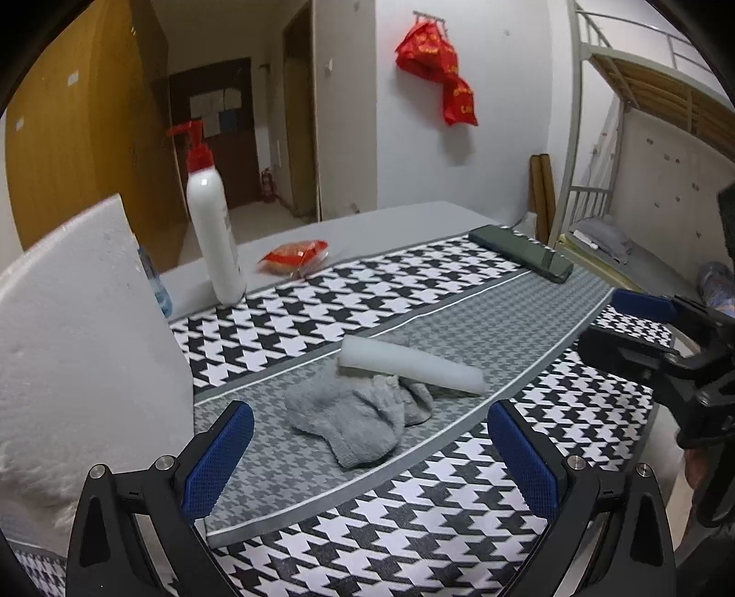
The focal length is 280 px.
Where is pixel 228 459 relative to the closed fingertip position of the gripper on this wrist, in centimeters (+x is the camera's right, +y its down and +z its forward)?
(-5.0, 1.5, -4.9)

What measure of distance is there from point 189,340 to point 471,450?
0.269 meters

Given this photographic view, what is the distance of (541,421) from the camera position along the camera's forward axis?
171 mm

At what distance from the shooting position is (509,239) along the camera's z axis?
39.0 centimetres

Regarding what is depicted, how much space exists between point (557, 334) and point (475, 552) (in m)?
0.221

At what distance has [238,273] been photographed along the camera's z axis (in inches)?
11.10

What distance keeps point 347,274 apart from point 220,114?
11.961ft

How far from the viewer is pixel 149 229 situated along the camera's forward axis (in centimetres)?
136.4

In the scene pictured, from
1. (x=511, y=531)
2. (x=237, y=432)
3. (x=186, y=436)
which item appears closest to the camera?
(x=237, y=432)

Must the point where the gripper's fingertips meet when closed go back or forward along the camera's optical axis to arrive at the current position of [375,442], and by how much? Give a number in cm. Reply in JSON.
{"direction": "forward", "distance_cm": 2.3}

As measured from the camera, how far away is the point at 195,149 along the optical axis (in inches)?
7.78

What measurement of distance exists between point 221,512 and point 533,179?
2427 millimetres

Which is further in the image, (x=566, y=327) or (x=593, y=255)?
(x=593, y=255)

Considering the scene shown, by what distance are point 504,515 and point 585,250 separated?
4.604 feet

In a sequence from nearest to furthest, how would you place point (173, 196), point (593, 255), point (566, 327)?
point (566, 327) < point (593, 255) < point (173, 196)

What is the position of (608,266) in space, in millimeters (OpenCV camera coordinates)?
(1116, -252, 954)

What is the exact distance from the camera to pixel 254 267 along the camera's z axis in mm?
350

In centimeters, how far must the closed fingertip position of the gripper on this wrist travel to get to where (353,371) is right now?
5.7

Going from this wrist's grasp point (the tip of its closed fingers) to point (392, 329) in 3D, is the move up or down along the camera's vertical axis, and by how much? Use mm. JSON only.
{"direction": "up", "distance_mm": 26}

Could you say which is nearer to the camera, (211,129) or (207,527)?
(207,527)

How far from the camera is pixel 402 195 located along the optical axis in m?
1.358

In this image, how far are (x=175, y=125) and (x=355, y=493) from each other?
3.901 m

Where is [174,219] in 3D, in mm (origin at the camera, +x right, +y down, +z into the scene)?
(-1925, -993, 2175)

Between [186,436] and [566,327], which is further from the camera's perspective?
[566,327]

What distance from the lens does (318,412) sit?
0.568 feet

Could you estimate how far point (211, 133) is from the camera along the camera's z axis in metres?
2.476

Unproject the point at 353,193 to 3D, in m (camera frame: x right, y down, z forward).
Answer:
(-0.092, -0.721, 1.501)
